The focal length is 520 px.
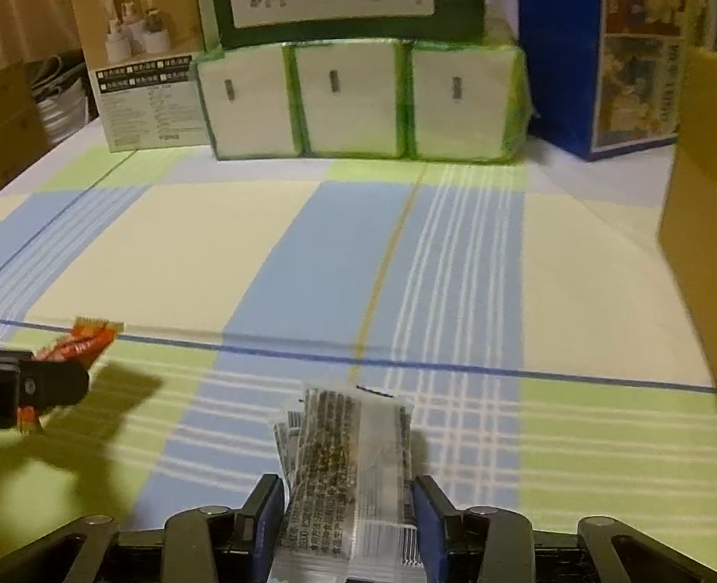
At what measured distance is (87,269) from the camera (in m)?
0.326

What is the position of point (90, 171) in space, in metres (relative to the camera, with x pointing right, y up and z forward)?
(-0.258, 0.124, 0.465)

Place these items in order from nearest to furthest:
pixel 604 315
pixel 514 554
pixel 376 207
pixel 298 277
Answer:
pixel 514 554
pixel 604 315
pixel 298 277
pixel 376 207

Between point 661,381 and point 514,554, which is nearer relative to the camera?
point 514,554

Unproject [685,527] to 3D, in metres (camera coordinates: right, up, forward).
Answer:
(0.123, -0.083, 0.157)

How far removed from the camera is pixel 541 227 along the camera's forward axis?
1.053 feet

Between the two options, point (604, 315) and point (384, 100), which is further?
point (384, 100)

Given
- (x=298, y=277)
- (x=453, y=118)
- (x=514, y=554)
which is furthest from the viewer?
(x=453, y=118)

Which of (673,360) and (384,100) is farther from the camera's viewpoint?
(384,100)

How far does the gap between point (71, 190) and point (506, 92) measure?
1.239ft

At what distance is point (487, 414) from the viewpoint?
0.690ft

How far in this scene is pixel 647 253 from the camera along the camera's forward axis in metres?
0.295

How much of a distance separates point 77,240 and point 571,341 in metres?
0.340

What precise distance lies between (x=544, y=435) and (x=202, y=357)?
16.2 cm

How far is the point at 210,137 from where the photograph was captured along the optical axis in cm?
42.7

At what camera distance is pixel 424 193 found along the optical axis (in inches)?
14.29

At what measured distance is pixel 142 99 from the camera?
45.3cm

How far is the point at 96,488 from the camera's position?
0.190 meters

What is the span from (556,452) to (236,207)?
0.270 m

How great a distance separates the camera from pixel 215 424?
0.216 m

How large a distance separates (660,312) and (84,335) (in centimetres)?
28.6

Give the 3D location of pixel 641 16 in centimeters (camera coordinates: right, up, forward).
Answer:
(22.2, 22.6, 34.0)

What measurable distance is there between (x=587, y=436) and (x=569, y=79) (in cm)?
30.2
